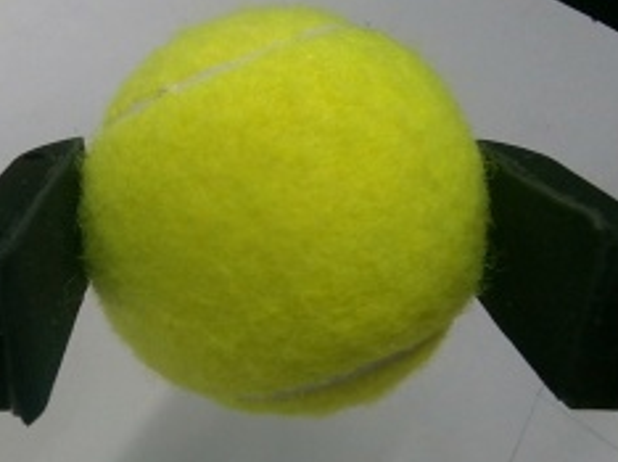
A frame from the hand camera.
### How wide should I open the fingers to get around the fuzzy yellow-green tennis ball?
roughly 68 millimeters

